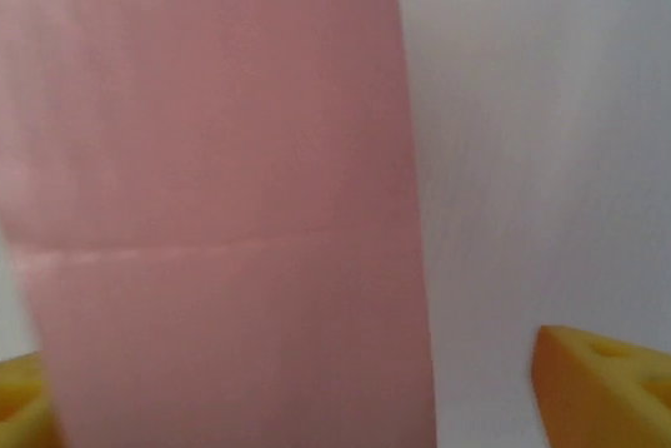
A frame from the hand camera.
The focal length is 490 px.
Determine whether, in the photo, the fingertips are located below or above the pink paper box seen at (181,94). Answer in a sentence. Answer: The fingertips appear below the pink paper box seen at (181,94) in the photo.
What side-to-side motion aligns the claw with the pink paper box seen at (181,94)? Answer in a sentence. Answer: Compared with the fingertips, the pink paper box seen at (181,94) sits off to the side by 17 mm to the left.
